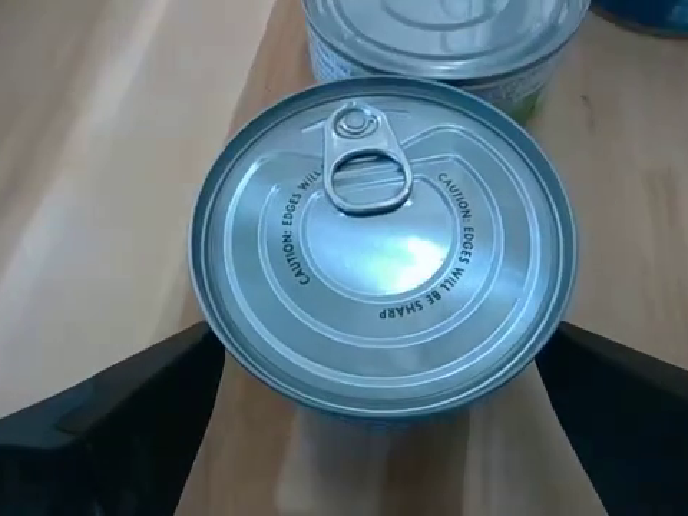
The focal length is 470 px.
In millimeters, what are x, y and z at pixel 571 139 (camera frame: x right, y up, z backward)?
(74, 38, -150)

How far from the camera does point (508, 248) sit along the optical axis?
0.309ft

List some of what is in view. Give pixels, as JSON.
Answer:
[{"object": "silver-topped ring-pull tin", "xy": [384, 258]}]

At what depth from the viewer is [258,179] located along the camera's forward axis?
4.08 inches

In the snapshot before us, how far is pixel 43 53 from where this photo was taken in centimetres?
18.2

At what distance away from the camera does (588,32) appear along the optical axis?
170 mm

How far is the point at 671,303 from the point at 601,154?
51 mm

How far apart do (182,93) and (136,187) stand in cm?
4.1

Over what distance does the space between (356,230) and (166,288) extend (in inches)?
2.69

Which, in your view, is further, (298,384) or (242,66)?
(242,66)

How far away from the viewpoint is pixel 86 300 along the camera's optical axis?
0.136m

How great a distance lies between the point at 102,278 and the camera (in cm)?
13.9

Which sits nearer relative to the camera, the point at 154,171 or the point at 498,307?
the point at 498,307

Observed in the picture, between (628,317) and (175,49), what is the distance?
180mm

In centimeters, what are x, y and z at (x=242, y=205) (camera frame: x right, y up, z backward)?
(-2.2, 1.1, -10.2)

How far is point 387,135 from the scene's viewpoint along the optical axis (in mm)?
103

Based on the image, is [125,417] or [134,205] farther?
[134,205]

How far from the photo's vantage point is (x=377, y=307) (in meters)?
0.092
